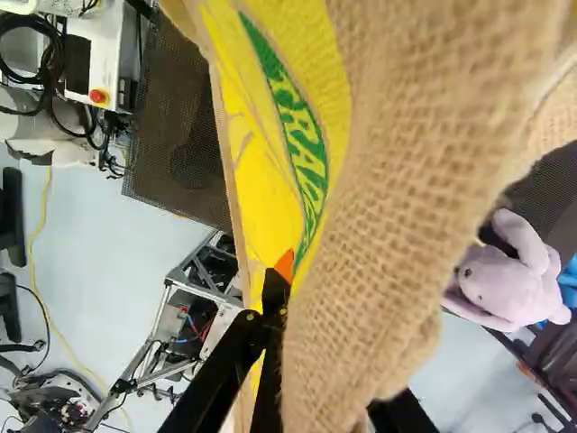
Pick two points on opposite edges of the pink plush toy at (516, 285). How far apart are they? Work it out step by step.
True size ≈ 18.5 cm
Opposite edges: (495, 328), (540, 239)
Size in the image = √((540 − 495)² + (328 − 239)²) = 100 px
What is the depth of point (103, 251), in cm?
120.5
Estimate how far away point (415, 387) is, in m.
1.61
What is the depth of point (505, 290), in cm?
36.5
